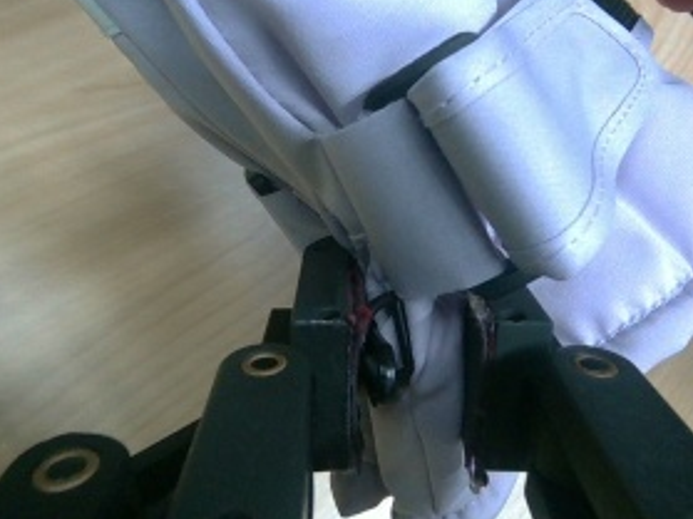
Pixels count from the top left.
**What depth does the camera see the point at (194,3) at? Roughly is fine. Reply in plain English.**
Close to 7 centimeters.

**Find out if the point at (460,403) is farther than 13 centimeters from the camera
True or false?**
False.

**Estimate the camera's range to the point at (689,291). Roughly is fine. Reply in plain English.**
11 centimeters.

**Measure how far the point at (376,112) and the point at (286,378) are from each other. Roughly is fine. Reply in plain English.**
That's roughly 4 centimeters.

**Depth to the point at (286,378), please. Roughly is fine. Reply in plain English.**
Roughly 7 centimeters.

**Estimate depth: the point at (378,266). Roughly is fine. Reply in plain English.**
The camera is 9 centimeters from the point at (378,266).

